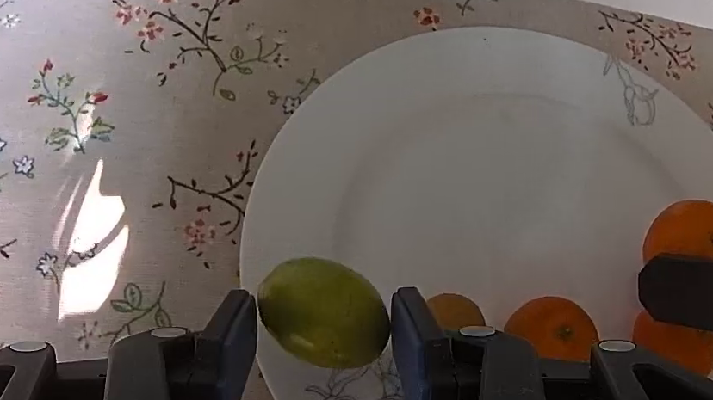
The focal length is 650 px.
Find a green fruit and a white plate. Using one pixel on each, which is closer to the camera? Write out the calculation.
Green fruit: at (325, 315), depth: about 14.2 cm
White plate: at (501, 167), depth: about 23.9 cm
Comparison: 14.2 < 23.9
Closer to the camera: green fruit
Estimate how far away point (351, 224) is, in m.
0.220
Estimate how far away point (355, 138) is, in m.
0.236
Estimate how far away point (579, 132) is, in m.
0.248
